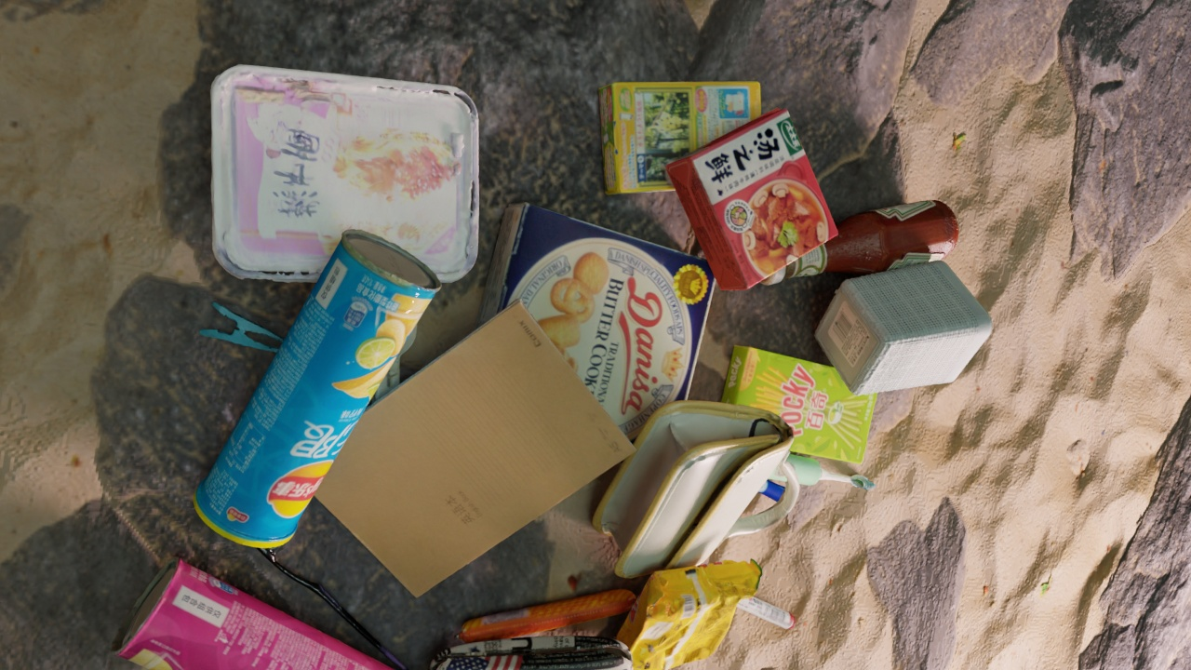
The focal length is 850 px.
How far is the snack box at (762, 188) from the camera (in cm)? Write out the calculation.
Endpoints: (725, 134), (785, 267)
Actual size ≈ 11.8 cm
Size in the image = √((785 − 725)² + (267 − 134)²) = 146 px
Distance from the camera = focal length × actual size / size in the image = 850 × 11.8 / 146 = 68.7 cm
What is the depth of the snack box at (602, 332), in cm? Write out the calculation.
Endpoints: (484, 291), (698, 358)
Actual size ≈ 18.0 cm
Size in the image = √((698 − 484)² + (358 − 291)²) = 224 px
Distance from the camera = focal length × actual size / size in the image = 850 × 18.0 / 224 = 68.3 cm
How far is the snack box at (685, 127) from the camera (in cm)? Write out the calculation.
Endpoints: (599, 111), (761, 111)
Actual size ≈ 13.5 cm
Size in the image = 761 − 599 = 162 px
Distance from the camera = focal length × actual size / size in the image = 850 × 13.5 / 162 = 70.8 cm
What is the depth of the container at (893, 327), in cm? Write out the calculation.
Endpoints: (816, 328), (992, 327)
Actual size ≈ 15.9 cm
Size in the image = √((992 − 816)² + (328 − 327)²) = 176 px
Distance from the camera = focal length × actual size / size in the image = 850 × 15.9 / 176 = 76.8 cm
